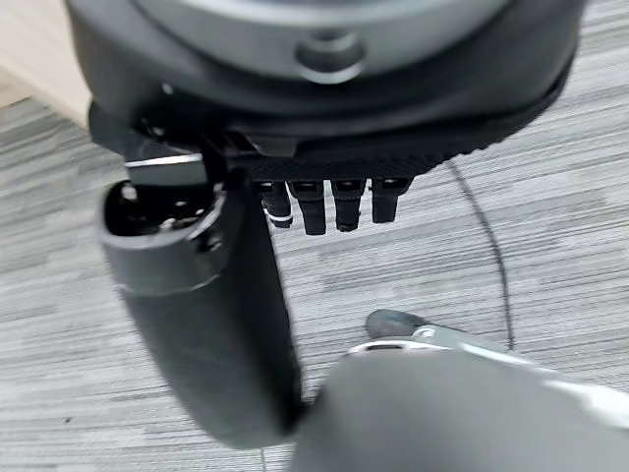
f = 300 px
What's the range from the camera to pixel [360, 79], in cm? Roughly is fine.
~4 cm
Work out how far pixel [584, 447] is from pixel [344, 240]. (Unit: cm) Roughly is fine.
~49 cm
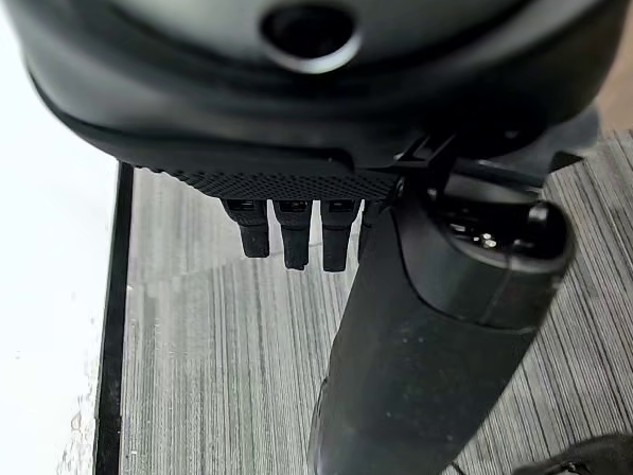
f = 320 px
What's the range from the camera to pixel [520, 10], in cm? Roughly is fine.
~4 cm
Work out how far pixel [392, 471] is from pixel [282, 287]. (Unit: cm) Roughly is fine.
~47 cm
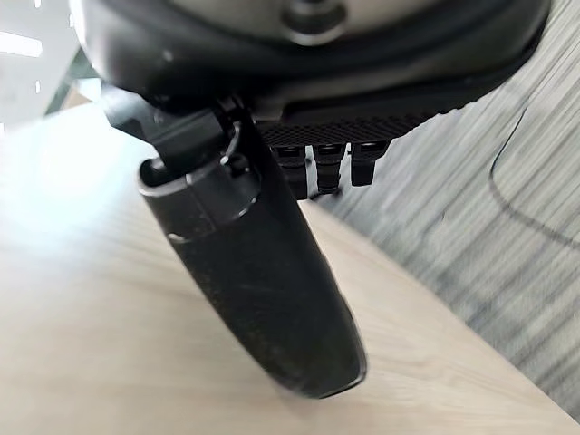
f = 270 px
What's the range from the camera to pixel [478, 97], in cm? Roughly is fine.
~6 cm
Work out how far pixel [348, 385] is from pixel [478, 97]. (Unit: cm) Roughly is fine.
~11 cm
